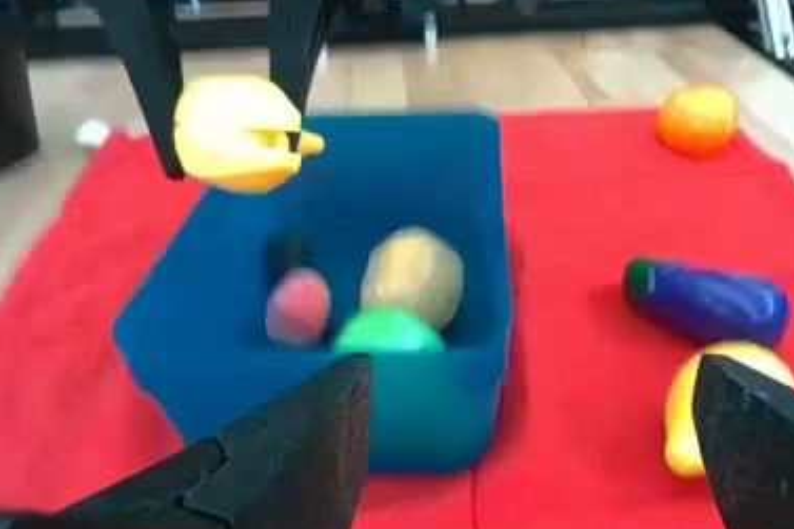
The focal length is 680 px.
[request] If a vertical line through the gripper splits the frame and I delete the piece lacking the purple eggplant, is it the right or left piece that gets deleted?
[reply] Left.
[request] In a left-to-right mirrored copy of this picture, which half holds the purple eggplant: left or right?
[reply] Left.
